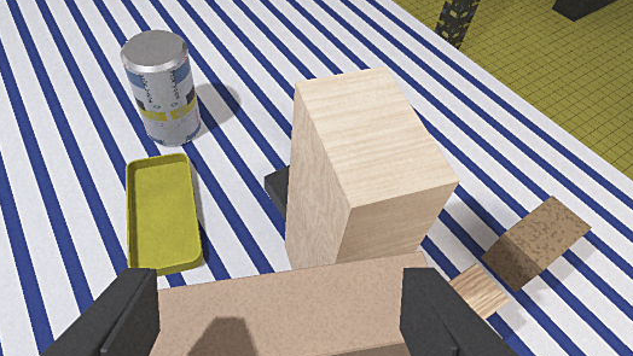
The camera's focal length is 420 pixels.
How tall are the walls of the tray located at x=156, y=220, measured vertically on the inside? Approx. 15 mm.
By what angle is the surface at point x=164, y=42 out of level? Approx. 0°.
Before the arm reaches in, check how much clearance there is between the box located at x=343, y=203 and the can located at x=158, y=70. Approx. 174 mm.
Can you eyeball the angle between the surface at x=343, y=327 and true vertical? Approx. 90°.
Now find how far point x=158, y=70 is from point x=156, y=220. Approx. 153 mm.
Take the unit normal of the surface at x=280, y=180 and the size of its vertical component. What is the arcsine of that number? Approx. 90°.
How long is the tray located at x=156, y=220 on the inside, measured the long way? Approx. 129 mm.
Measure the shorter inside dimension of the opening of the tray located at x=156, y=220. Approx. 64 mm.
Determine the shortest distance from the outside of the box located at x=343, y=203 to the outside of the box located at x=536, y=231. Approx. 129 mm.
